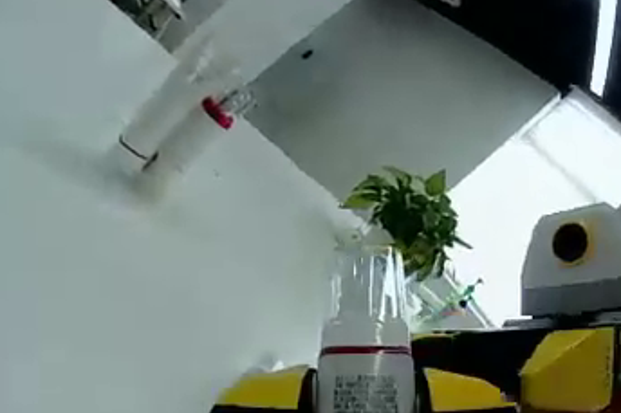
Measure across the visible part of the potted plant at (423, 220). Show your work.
Actual size: about 31.6 cm
Endpoints: (381, 175), (449, 247)
Size in pixels = sqrt((449 - 381)^2 + (247 - 175)^2) = 99 px
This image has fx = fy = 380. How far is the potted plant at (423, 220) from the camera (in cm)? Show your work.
Depth = focal length * actual size / size in pixels = 380 * 31.6 / 99 = 121.3 cm
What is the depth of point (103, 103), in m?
0.42
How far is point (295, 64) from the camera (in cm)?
358.8
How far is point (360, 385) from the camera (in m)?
0.09
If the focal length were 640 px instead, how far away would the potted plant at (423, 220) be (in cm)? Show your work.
Depth = focal length * actual size / size in pixels = 640 * 31.6 / 99 = 204.3 cm
